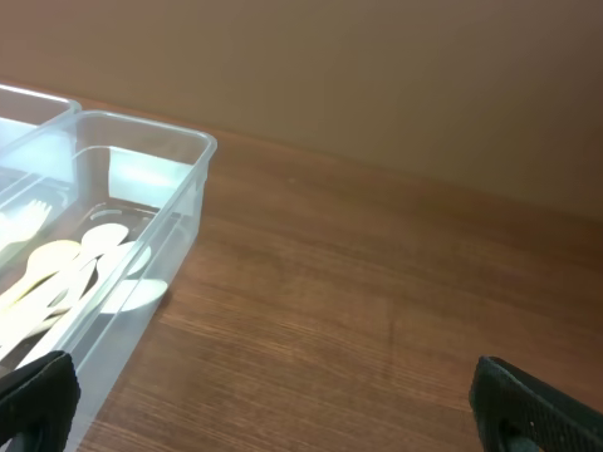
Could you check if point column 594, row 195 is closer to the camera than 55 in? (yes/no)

yes

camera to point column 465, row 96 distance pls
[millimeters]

About 542 mm.

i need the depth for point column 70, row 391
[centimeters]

8.9 cm from the camera.

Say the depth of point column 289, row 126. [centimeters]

Somewhere near 60.1 cm.

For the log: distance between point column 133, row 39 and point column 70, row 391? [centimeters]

Estimated: 59.5 cm.

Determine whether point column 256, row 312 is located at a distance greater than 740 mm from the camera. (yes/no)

no

